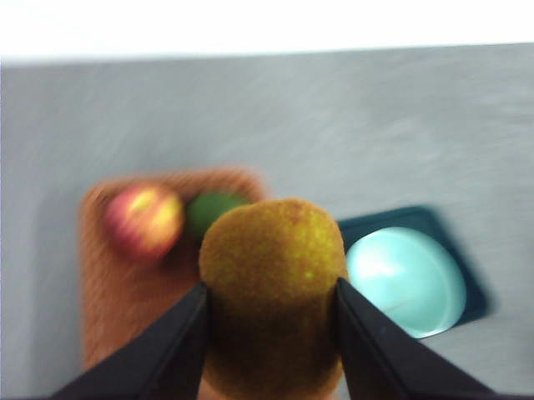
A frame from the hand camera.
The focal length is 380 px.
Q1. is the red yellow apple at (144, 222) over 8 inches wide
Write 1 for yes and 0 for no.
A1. 0

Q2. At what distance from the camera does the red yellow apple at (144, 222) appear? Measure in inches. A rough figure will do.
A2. Somewhere near 15 inches.

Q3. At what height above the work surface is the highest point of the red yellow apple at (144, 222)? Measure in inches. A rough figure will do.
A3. Its top is 3 inches up.

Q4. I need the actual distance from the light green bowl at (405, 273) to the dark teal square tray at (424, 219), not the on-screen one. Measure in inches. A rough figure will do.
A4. Estimated: 4 inches.

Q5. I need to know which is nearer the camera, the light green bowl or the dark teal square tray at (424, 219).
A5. The light green bowl is nearer the lens.

